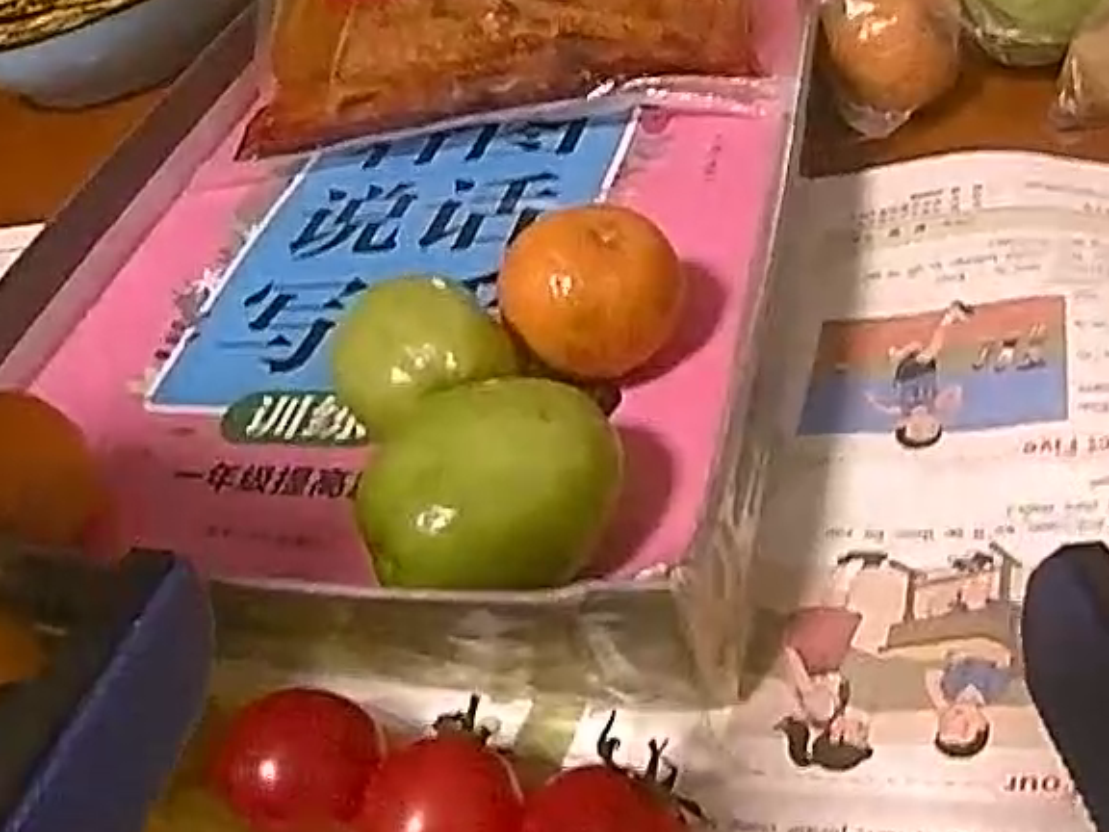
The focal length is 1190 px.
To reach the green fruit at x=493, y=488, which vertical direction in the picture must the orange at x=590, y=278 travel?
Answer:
Down
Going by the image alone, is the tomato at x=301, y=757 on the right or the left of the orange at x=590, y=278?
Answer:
Left
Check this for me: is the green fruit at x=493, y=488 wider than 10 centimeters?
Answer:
No
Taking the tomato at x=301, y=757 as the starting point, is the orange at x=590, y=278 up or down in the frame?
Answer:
Up
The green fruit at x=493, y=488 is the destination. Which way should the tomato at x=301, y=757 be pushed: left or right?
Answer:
Right
